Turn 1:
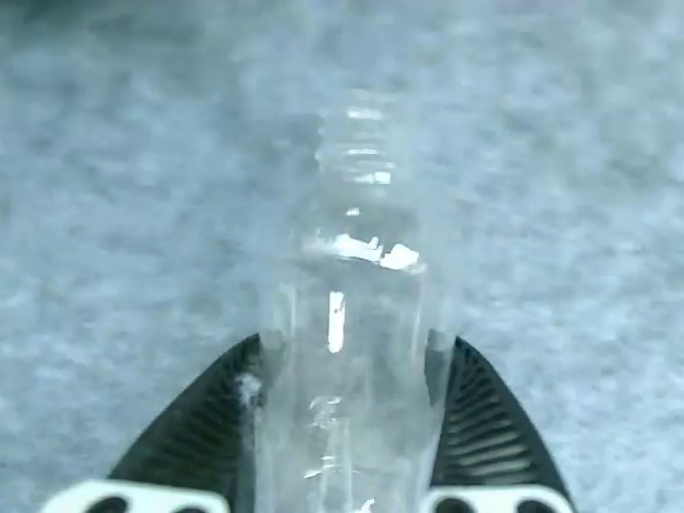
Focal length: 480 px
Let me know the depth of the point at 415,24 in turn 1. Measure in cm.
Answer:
9.7
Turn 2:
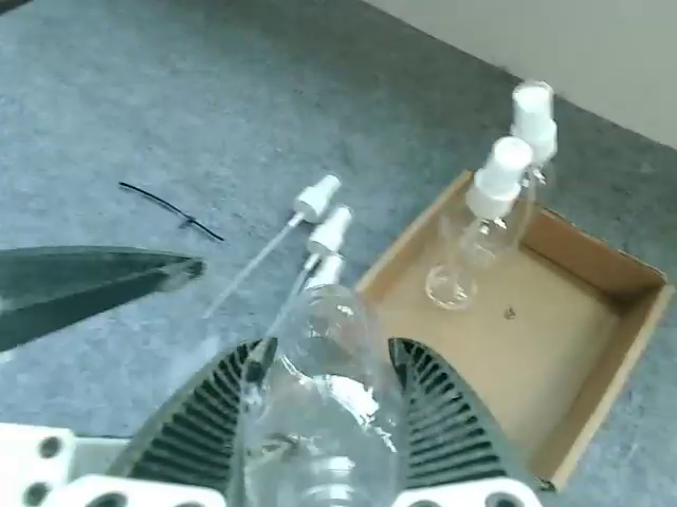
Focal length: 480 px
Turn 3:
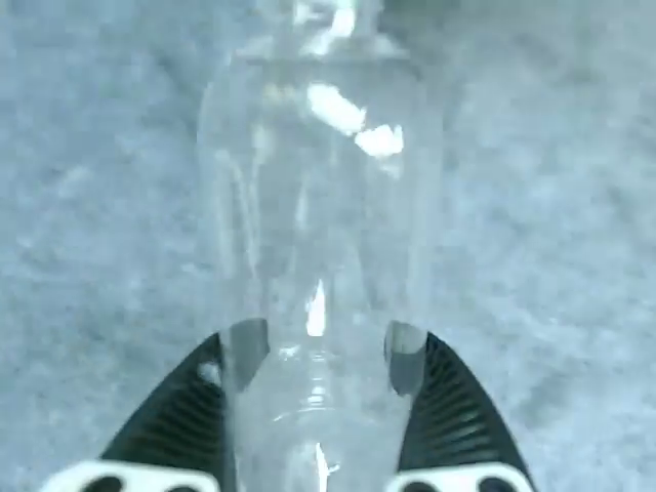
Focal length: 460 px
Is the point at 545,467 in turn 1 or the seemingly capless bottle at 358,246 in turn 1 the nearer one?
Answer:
point at 545,467 in turn 1
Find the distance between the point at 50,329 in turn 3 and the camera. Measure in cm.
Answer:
16.0
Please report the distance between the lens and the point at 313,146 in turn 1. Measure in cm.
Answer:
10.7
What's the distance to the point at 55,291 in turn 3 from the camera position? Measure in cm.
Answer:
15.5
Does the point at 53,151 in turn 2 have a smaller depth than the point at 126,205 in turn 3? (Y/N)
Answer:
N
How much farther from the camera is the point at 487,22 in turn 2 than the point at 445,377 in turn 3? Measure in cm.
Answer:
34.3
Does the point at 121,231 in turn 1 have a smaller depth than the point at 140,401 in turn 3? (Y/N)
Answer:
Y
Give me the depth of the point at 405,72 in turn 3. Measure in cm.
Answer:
12.9
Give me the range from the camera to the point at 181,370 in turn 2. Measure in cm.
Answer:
30.4
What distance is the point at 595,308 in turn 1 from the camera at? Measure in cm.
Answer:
12.1
